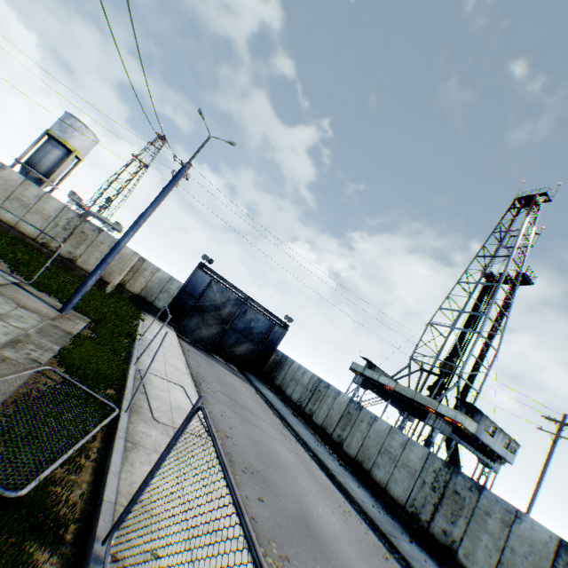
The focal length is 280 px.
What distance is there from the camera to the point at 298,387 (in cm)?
2428

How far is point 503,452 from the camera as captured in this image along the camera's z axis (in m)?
23.9

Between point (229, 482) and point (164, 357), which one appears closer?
point (229, 482)

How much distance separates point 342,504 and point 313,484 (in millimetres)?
1310

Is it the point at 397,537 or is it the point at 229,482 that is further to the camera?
the point at 397,537

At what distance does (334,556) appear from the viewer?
24.2 ft

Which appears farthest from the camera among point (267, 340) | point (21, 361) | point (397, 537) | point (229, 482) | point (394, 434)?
point (267, 340)

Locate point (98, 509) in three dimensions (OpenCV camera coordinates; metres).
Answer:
(-2.85, 3.46, 4.36)

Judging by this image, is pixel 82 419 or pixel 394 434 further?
pixel 394 434

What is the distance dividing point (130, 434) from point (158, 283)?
19.3 m

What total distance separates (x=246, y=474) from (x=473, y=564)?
380 inches

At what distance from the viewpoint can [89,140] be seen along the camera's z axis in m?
33.6

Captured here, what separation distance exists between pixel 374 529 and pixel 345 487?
210 cm

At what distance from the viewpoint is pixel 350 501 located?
12031mm

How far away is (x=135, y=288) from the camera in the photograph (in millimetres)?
23312

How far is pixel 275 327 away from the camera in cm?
2883

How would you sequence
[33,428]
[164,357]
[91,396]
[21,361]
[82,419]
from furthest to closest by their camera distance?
[164,357] > [91,396] > [21,361] > [82,419] > [33,428]

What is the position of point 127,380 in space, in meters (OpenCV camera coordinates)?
(-5.04, 3.10, 9.14)

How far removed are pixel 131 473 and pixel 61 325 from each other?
6.99 m

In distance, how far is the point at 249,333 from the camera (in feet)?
91.2

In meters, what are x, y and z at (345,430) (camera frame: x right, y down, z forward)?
(3.95, 9.41, 18.19)

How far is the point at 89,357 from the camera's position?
873 centimetres

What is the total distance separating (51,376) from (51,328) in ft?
9.41
